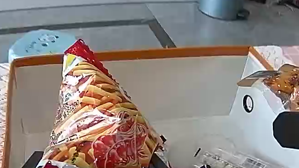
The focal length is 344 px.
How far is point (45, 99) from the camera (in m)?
0.389
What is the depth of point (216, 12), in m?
1.660
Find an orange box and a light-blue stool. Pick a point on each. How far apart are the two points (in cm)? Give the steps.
Orange box: at (10, 122), depth: about 29.2 cm
Light-blue stool: at (42, 44), depth: about 111.2 cm
Difference in the image plane: about 18.7 cm
Depth difference = 111.2 - 29.2 = 82.0 cm
Distance = sqrt(difference in the image plane^2 + depth difference^2) = sqrt(18.7^2 + 82.0^2) = 84.1 cm
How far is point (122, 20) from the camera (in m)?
1.599
